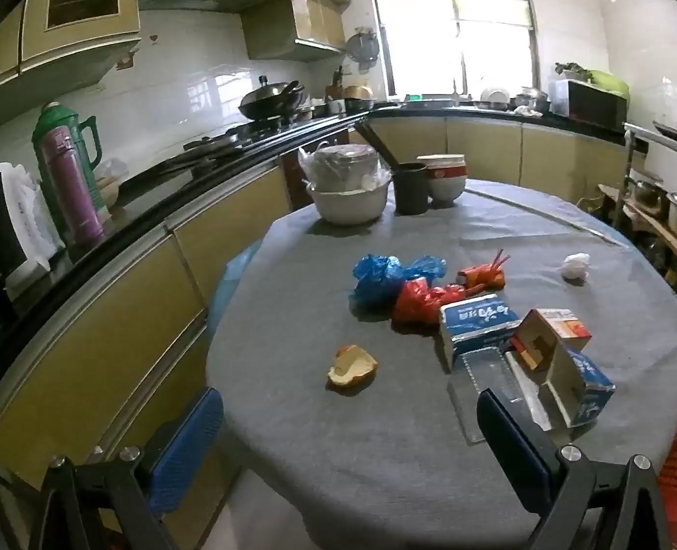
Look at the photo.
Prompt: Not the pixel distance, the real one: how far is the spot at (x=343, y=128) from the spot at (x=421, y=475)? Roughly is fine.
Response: That's roughly 1.32 meters.

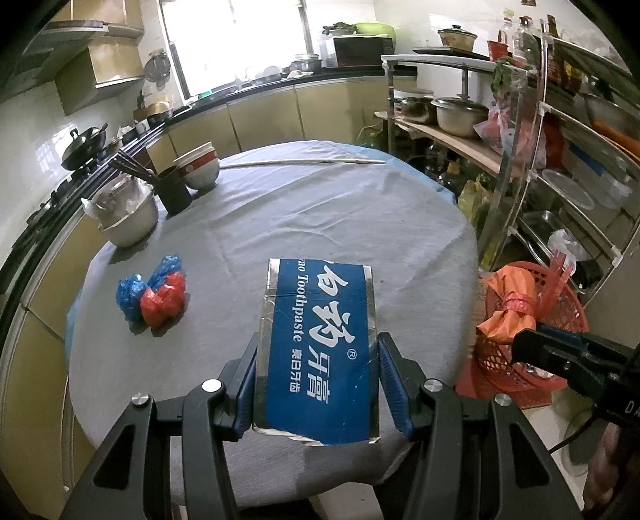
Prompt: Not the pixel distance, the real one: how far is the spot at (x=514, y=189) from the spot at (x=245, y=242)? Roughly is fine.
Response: That's roughly 0.67 meters.

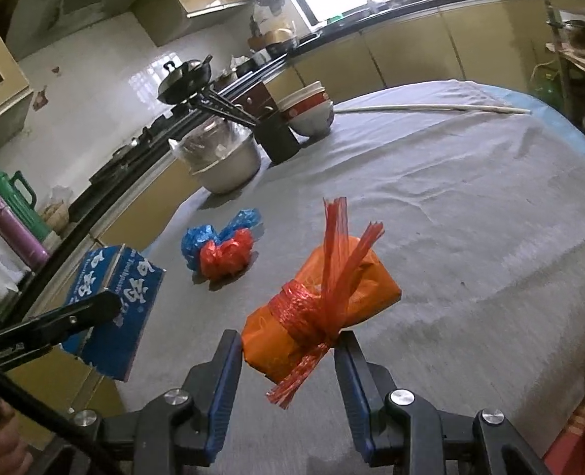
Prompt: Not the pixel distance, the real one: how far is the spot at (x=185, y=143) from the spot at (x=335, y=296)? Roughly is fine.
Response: That's roughly 0.62 meters.

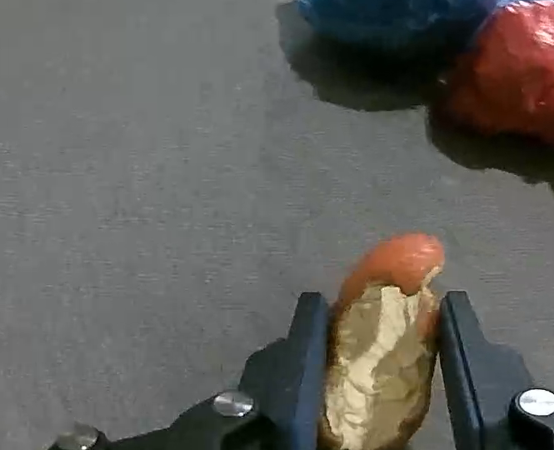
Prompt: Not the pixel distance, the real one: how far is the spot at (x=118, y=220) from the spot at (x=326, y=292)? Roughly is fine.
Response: That's roughly 0.07 meters.

